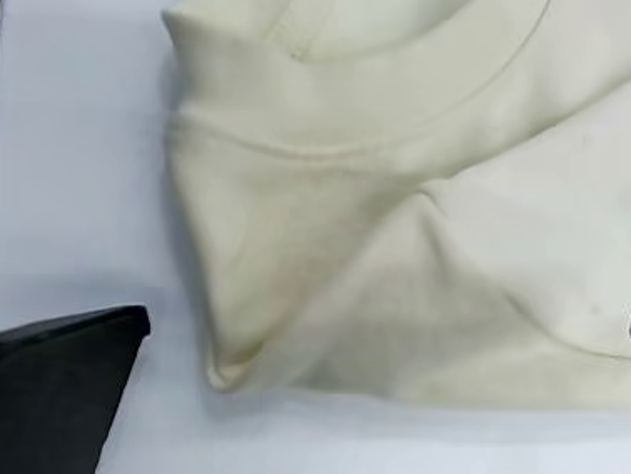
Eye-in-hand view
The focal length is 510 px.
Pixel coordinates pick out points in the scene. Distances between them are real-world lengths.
<question>What is the Euclidean distance between point (x=45, y=352) and point (x=403, y=136)?</question>
<answer>8.4cm</answer>
<question>Along the optical axis, what's the offset from point (x=45, y=352) to point (x=65, y=281)?</question>
<answer>3.5cm</answer>
<question>depth of point (x=596, y=286)</question>
<answer>12.6cm</answer>
<question>What's the depth to point (x=408, y=74)?</question>
<answer>12.2cm</answer>
